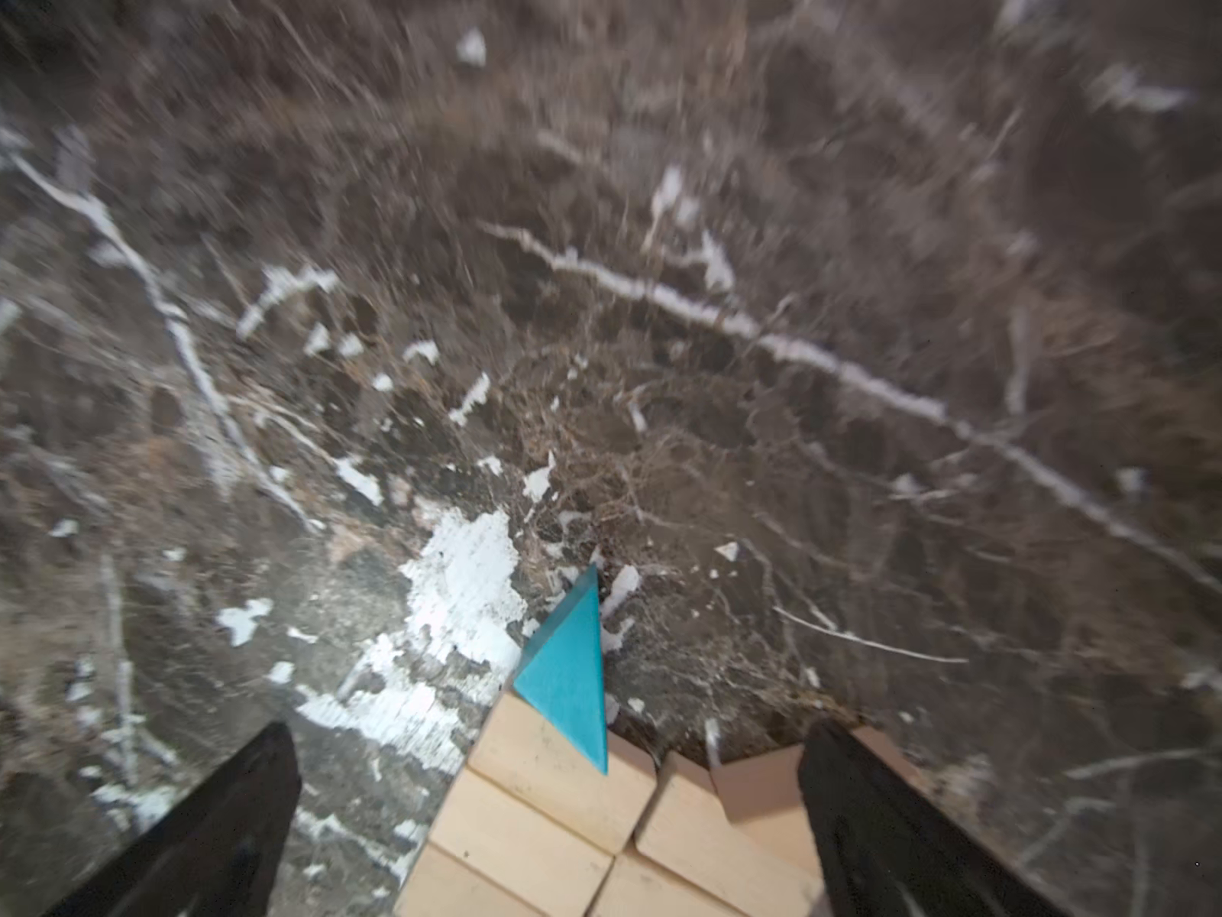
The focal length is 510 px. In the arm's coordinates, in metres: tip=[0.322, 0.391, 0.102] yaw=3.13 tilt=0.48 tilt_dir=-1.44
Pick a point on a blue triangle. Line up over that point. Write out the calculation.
Blue triangle: pixel (561, 670)
Where the gripper would land: (567, 636)
Gap right in the image ≈ -0.002 m
Gap up in the image ≈ -0.010 m
Image right, in the arm's axes = (cos(yaw), sin(yaw)) = (cos(3.13), sin(3.13)) = (-1.000, 0.012)
Image up, in the arm's axes = (-sin(yaw), cos(yaw)) = (-0.012, -1.000)
Move = gap right × image right + gap up × image up = -0.002 × (-1.000, 0.012) + (-0.010) × (-0.012, -1.000) = (0.002, 0.010) m
New position = tip + move = (0.322, 0.391) + (0.002, 0.010) = (0.324, 0.401) m
Distance to move = √(0.002² + 0.010²) = 0.010 m
Lined up already (within 0.02 m)? 0.010 < 0.02, so yes
